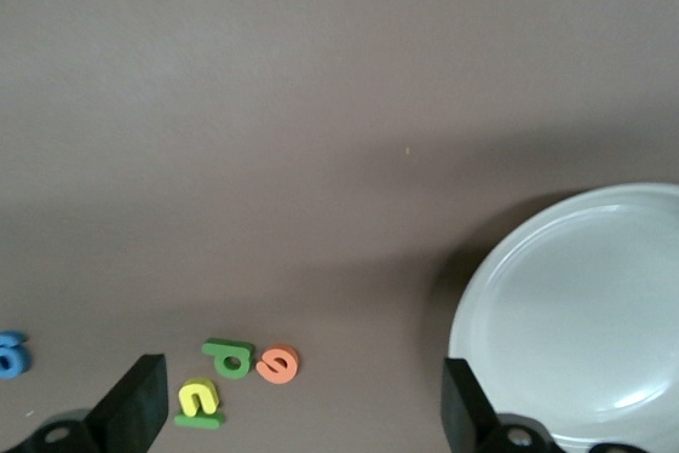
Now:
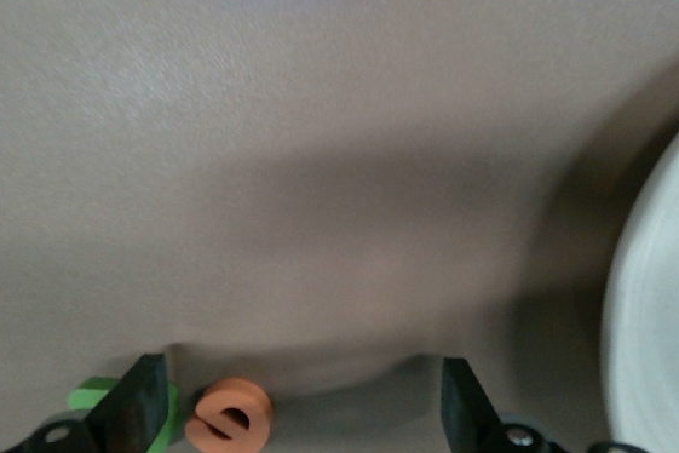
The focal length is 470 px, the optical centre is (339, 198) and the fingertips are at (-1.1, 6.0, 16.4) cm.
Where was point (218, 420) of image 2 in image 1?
[272, 363]
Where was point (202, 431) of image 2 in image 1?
[264, 368]
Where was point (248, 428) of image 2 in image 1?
[287, 367]
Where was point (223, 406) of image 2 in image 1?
[274, 356]
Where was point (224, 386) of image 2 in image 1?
[275, 347]
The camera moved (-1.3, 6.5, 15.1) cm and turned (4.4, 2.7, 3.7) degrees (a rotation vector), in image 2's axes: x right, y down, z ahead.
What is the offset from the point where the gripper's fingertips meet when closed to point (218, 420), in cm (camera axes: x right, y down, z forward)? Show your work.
Same point in image 1: (272, 363)
Lens distortion: small
Corrected for the turn = (272, 363) rotated by (-4.4, -2.7, -3.7) degrees = (259, 411)
Disparity in x = 259 - 218 = 41 px
Pixels from centre = 259 - 339 = -80 px
Depth = (focal length * move right - pixels from centre * move ahead) / disparity = (470 * (-1.3) - (-80) * 15.1) / 41 = (-611 - (-1208)) / 41 = 597 / 41 = 14.6 cm
Right of the camera = (x - centre x) * depth / focal length = (218 - 339) * 14.6 / 470 = -3.8 cm
Down from the camera = (y - centre y) * depth / focal length = (420 - 198) * 14.6 / 470 = 6.9 cm
Offset = (right, down, depth) - fingertips = (-3.8, 6.9, 14.6) - (-1.1, 6.0, 16.4) = (-2.7, 0.9, -1.8) cm
Would the fingertips close on that exact spot? maybe
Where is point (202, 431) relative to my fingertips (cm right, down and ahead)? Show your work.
Same point in image 1: (264, 368)
Lens distortion: small
Corrected for the turn = (264, 368) rotated by (-4.4, -2.7, -3.7) degrees = (251, 417)
Disparity in x = 251 - 202 = 49 px
Pixels from centre = 251 - 339 = -88 px
Depth = (focal length * move right - pixels from centre * move ahead) / disparity = (470 * (-1.3) - (-88) * 15.1) / 49 = (-611 - (-1328.8)) / 49 = 717.8 / 49 = 14.6 cm
Right of the camera = (x - centre x) * depth / focal length = (202 - 339) * 14.6 / 470 = -4.3 cm
Down from the camera = (y - centre y) * depth / focal length = (431 - 198) * 14.6 / 470 = 7.2 cm
Offset = (right, down, depth) - fingertips = (-4.3, 7.2, 14.6) - (-1.1, 6.0, 16.4) = (-3.2, 1.2, -1.8) cm
Would the fingertips close on that exact spot? maybe
